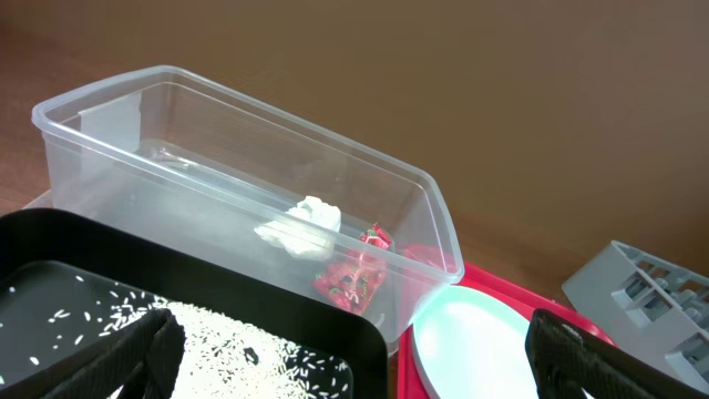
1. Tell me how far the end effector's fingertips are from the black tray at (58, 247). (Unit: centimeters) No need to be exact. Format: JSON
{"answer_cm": 26}
